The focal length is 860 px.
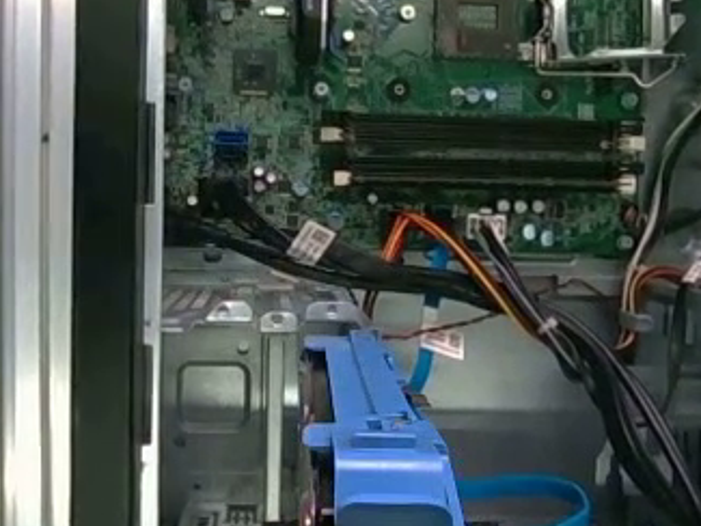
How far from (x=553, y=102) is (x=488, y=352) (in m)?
0.13

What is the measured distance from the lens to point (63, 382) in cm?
43.1

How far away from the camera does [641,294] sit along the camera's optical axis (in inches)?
16.71

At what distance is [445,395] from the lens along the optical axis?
0.46 metres

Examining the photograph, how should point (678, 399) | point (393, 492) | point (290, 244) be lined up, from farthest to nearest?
point (678, 399) → point (290, 244) → point (393, 492)

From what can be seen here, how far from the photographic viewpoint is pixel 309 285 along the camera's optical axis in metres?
0.39

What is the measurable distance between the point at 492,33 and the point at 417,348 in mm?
163

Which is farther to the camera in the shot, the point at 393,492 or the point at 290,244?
the point at 290,244

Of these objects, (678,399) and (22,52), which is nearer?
(678,399)

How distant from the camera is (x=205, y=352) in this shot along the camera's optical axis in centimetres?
43.8

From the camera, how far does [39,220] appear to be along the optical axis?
0.43 metres

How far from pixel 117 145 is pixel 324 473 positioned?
147 mm

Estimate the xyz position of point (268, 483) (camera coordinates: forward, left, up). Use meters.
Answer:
(0.438, 0.042, -0.112)

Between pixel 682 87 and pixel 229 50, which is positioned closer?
pixel 229 50

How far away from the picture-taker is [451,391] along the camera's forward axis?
456mm

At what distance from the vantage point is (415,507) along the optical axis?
130 mm

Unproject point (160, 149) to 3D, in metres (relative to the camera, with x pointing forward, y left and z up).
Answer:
(0.266, 0.060, 0.036)

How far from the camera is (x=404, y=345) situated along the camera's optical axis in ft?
1.26

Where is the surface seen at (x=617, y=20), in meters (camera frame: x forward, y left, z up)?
(0.433, -0.135, 0.123)

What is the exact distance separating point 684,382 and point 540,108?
0.486 feet

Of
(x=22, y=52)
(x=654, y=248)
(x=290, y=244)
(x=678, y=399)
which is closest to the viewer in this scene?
(x=290, y=244)

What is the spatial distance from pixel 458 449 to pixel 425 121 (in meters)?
0.17

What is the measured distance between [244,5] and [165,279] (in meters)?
0.14
